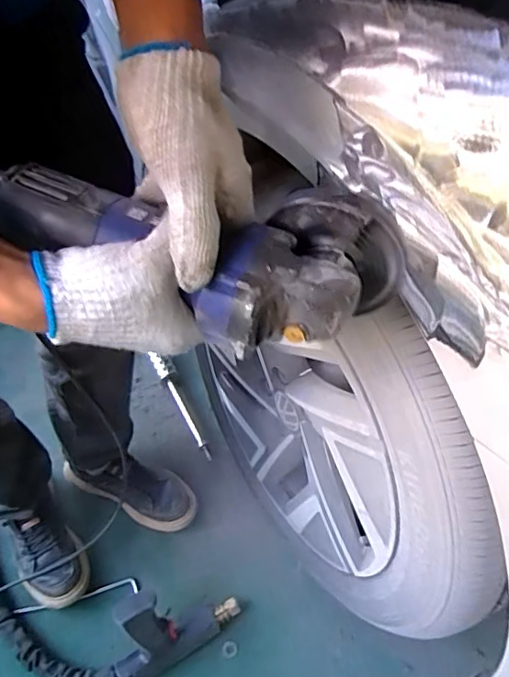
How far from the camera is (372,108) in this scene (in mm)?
343

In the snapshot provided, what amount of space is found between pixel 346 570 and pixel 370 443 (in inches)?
10.77

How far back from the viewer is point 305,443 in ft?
2.339

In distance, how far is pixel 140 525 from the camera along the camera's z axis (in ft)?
2.966

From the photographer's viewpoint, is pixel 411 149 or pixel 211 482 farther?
pixel 211 482

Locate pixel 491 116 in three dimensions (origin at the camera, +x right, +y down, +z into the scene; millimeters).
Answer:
(122, -115, 287)

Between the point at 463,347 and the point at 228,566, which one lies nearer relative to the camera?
the point at 463,347

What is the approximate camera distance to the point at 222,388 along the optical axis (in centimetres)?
92.9

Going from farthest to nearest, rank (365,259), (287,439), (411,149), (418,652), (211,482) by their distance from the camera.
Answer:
(211,482), (418,652), (287,439), (365,259), (411,149)

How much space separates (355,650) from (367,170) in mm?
788

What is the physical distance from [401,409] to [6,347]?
2.675 feet

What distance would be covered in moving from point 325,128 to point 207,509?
0.743m

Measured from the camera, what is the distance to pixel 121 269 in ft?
1.000

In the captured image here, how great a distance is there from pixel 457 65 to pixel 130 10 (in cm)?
18.7

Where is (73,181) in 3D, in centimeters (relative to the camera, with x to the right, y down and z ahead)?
(-12.5, -10.8, 36.1)

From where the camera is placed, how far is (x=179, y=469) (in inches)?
39.73

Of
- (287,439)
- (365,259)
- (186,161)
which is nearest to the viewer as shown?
(186,161)

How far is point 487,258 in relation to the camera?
0.306 m

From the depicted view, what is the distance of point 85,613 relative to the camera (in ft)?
2.680

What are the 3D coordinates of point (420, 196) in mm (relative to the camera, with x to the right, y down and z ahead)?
(101, -86, 334)

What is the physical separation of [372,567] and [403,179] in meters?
0.481

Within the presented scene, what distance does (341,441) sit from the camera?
1.924 ft
